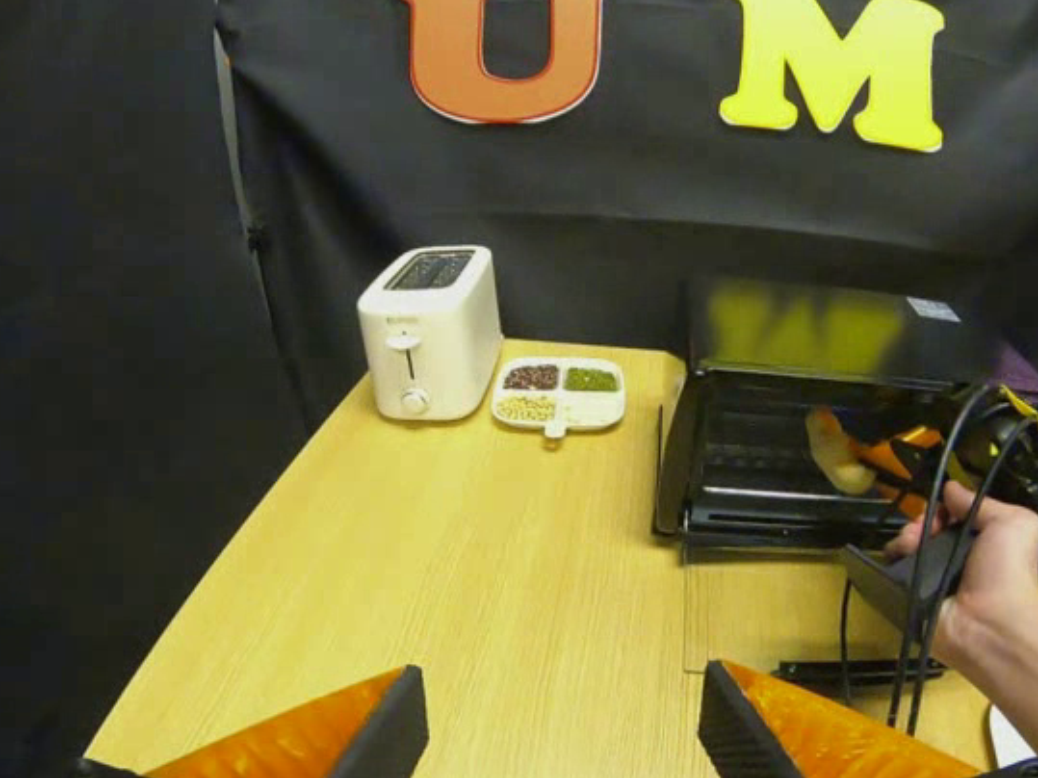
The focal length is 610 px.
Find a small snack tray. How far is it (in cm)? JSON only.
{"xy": [555, 391], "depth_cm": 67.2}
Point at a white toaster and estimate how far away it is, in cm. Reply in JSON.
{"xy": [426, 305], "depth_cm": 56.4}
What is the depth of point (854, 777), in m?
0.085
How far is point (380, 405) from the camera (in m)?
0.636
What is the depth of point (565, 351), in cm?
78.8
